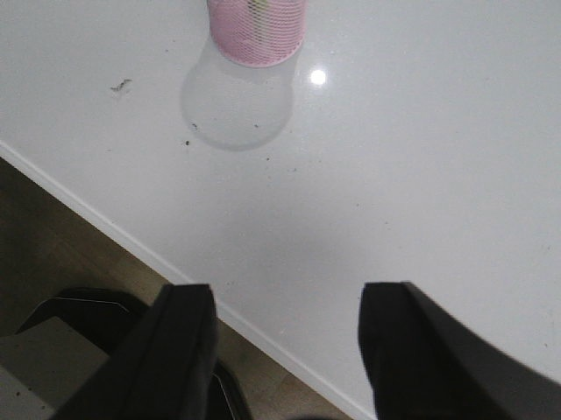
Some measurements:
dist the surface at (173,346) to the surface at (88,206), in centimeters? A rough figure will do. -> 27 centimeters
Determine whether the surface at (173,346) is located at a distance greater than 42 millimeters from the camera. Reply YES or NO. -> YES
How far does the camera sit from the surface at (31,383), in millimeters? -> 658 millimeters
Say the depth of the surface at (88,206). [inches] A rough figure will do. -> 13 inches
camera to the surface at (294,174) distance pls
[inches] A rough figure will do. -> 13 inches
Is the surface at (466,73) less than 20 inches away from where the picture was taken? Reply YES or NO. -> YES
